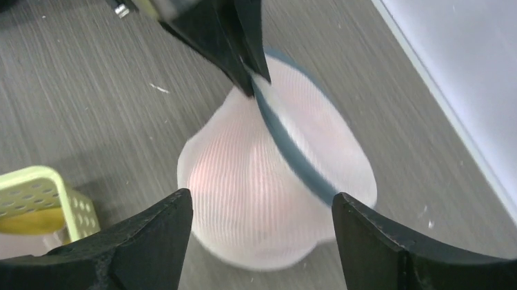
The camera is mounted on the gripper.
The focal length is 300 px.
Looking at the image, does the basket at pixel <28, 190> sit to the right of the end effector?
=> No.
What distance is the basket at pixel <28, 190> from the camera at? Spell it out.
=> Two hundred thirty-two millimetres.
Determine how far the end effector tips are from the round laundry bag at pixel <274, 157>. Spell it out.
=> Sixty-one millimetres.
